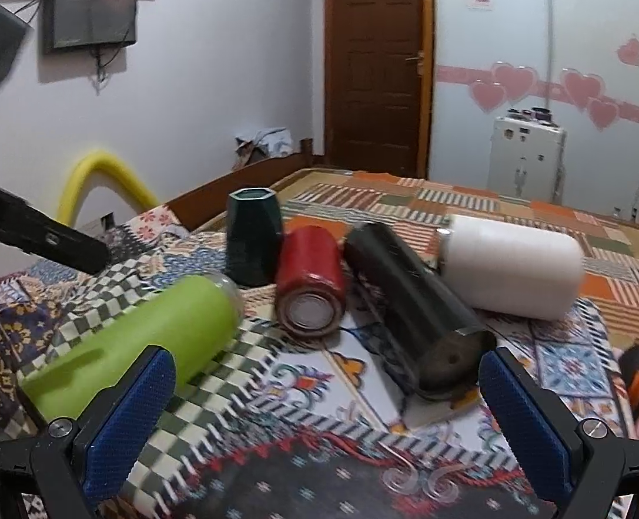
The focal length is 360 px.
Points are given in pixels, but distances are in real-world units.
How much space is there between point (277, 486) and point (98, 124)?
1.389m

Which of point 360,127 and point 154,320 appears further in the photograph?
point 360,127

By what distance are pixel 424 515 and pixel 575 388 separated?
0.530ft

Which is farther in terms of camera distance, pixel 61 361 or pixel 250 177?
pixel 250 177

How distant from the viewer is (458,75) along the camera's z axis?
69.98 inches

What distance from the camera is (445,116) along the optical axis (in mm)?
1923

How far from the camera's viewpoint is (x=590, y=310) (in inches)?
11.75

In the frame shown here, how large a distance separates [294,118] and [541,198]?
70.64 inches

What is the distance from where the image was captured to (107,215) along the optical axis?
4.166ft

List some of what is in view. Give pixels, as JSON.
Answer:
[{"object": "cup", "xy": [141, 337]}]

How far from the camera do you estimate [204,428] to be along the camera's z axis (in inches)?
8.01

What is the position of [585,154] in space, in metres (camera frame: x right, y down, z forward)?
(1.530, -0.595, 1.620)

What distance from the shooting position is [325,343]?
283 millimetres

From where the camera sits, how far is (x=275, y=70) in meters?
2.168

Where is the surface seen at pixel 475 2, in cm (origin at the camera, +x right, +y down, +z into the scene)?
(87.7, -144.1, 152.5)

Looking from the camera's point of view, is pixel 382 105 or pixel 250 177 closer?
pixel 250 177

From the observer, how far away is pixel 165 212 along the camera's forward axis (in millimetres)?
800

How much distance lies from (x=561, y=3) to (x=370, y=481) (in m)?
2.306
